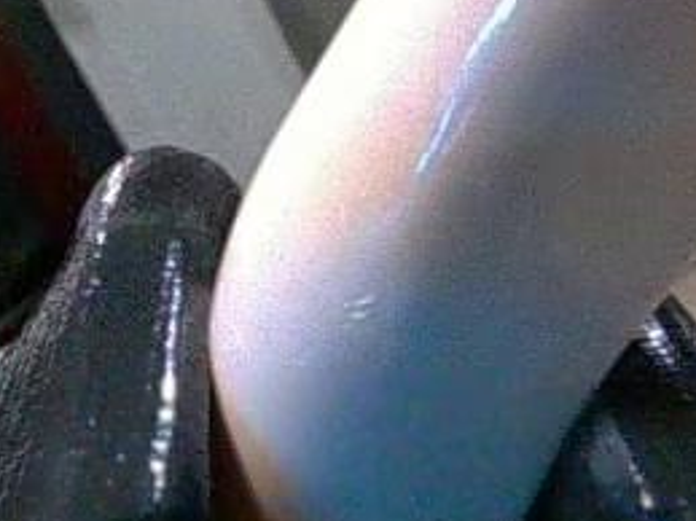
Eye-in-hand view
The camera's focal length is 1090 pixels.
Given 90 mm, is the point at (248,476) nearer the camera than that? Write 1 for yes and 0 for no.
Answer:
1
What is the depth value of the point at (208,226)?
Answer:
That's 70 mm.
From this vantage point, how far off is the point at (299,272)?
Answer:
It's about 64 mm away.
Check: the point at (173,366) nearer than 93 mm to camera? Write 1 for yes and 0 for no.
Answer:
1
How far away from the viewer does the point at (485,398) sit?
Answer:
The camera is 63 mm from the point at (485,398).
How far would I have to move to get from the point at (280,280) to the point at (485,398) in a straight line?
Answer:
I'd say 13 mm.
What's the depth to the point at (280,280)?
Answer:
About 64 mm from the camera.
